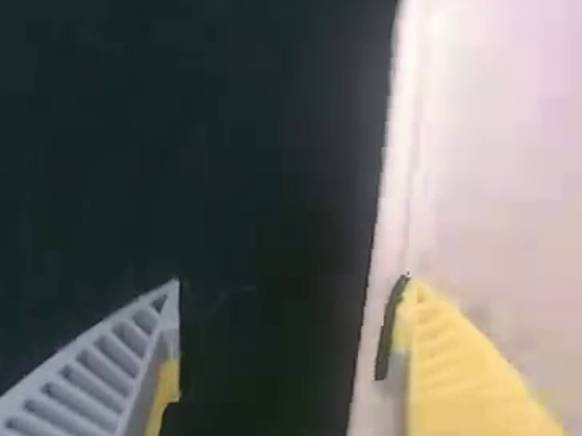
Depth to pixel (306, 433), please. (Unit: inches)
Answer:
7.3 in.
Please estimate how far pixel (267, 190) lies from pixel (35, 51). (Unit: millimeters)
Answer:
65 mm.
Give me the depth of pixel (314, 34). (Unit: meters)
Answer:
0.173 m.
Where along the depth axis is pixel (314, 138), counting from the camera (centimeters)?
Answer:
17.6 cm.
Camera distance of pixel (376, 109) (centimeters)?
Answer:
17.8 cm.
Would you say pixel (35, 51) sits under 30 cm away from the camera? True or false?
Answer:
True.
